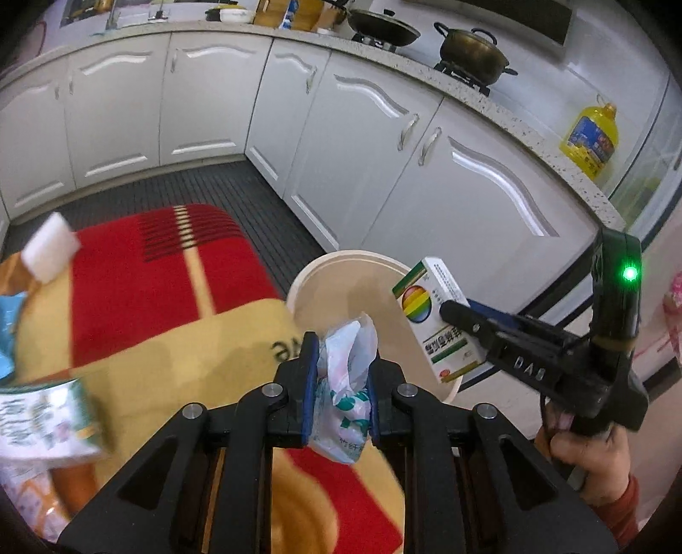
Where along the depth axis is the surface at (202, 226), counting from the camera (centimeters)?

24.4 cm

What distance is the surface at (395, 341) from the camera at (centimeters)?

48.9 cm

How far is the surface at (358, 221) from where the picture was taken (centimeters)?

79.5 cm

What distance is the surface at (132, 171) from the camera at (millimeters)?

873 mm

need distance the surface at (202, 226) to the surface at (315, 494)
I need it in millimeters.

260 mm

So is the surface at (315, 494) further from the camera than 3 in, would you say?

Yes

